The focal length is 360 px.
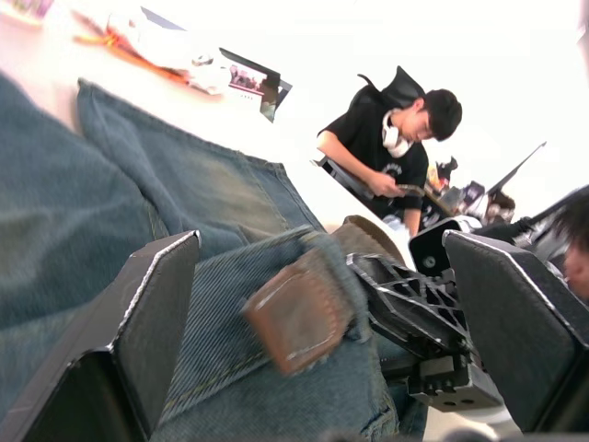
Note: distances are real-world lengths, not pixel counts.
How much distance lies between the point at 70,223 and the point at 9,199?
31 mm

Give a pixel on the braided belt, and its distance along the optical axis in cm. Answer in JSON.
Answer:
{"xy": [299, 313], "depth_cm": 14.9}

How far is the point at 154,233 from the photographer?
23.5 centimetres

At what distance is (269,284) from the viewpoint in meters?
0.149

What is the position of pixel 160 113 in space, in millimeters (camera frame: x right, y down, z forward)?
(-163, -129, 436)

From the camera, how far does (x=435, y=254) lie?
24.1 cm

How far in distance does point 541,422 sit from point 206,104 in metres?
0.587

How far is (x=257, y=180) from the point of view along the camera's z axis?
0.462 metres

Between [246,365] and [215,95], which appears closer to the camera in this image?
[246,365]

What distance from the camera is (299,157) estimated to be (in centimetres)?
68.7

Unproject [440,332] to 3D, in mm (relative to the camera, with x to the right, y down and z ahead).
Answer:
(70, 54, 174)

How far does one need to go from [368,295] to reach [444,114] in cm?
137.2

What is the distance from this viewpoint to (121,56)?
1.629ft

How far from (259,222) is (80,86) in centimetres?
21.3

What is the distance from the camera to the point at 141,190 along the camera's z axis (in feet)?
0.888

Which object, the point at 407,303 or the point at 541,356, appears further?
the point at 407,303

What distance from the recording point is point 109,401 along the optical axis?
58 millimetres

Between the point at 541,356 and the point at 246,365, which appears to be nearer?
the point at 541,356
